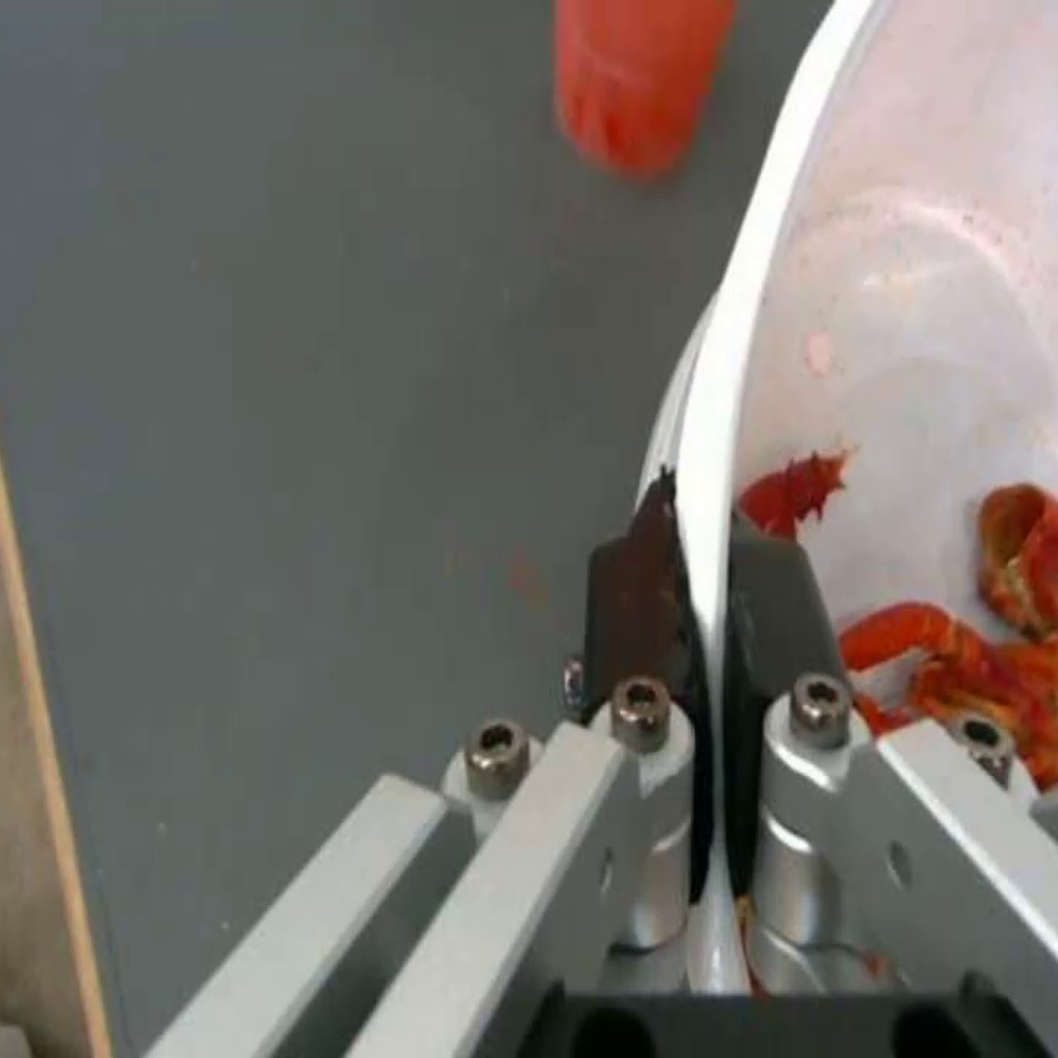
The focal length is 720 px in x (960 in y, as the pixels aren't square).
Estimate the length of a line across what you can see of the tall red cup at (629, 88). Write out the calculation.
Physical size ≈ 5.8 cm
Opposite edges: (554, 88), (709, 88)
Apparent size = 709 - 554 = 155 px
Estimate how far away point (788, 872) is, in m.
0.092
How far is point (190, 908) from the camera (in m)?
0.184
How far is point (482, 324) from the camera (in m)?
0.247
